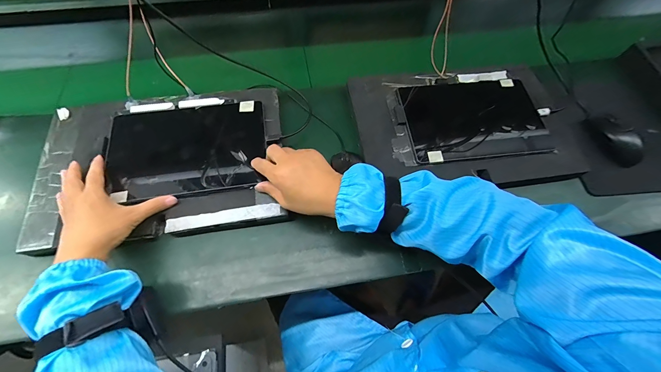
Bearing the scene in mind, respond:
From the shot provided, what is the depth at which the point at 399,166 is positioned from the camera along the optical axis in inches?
19.28

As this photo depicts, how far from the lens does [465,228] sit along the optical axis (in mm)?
342

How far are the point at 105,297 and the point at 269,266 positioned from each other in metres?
0.198

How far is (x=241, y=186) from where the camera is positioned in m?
0.453

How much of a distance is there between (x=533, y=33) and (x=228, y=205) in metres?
0.679

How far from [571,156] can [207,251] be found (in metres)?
0.644

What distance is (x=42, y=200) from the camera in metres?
0.438

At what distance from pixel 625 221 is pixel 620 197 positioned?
51 mm

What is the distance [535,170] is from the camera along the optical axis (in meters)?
0.476

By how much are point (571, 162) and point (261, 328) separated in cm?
97.6

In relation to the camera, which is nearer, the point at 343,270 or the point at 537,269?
the point at 537,269

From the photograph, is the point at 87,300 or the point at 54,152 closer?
the point at 87,300

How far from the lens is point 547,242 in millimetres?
295

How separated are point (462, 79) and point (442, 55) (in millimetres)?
63

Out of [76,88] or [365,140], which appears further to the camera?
[76,88]

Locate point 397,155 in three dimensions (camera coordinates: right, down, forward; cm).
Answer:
(11.6, -5.3, 49.7)

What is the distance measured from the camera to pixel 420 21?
2.733 ft

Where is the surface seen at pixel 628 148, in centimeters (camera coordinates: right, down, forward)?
(54.8, -6.9, 52.5)

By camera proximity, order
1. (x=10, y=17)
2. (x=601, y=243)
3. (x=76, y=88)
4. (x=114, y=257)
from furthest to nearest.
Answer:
(x=10, y=17)
(x=76, y=88)
(x=114, y=257)
(x=601, y=243)

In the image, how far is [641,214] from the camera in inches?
19.35

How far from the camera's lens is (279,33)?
86.1 cm

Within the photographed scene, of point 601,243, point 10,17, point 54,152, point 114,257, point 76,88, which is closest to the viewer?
point 601,243

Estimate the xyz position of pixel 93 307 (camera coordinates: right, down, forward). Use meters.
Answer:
(-0.253, 0.130, 0.306)
